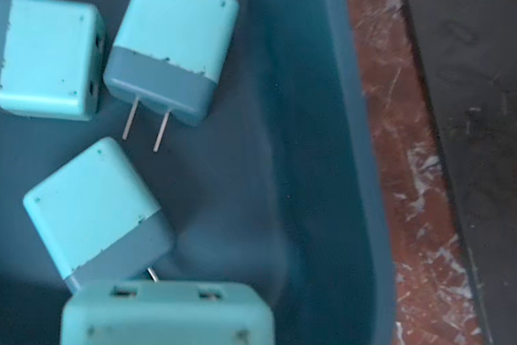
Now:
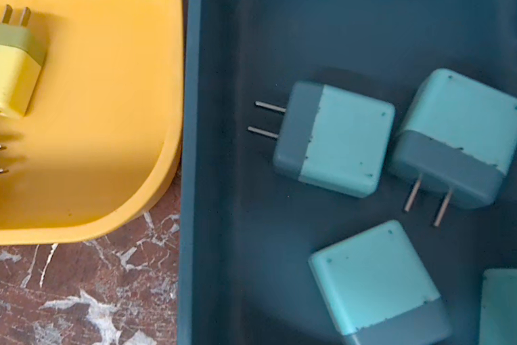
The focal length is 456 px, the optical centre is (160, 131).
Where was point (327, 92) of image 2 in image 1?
[17, 3]
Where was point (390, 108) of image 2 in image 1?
[90, 11]
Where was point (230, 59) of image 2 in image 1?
out of view
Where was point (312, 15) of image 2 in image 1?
out of view
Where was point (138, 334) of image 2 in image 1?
out of view
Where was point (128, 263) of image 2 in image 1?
out of view
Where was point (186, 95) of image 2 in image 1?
out of view
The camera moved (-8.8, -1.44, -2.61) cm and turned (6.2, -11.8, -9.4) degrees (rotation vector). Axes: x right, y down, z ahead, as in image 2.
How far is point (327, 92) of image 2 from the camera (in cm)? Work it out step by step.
Same point in image 1: (17, 3)
Lens distortion: small, but non-square pixels can throw off triangulation
Estimated depth: about 21.0 cm
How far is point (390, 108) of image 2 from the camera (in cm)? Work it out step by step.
Same point in image 1: (90, 11)
Lens distortion: small, but non-square pixels can throw off triangulation
Estimated depth: about 20.4 cm
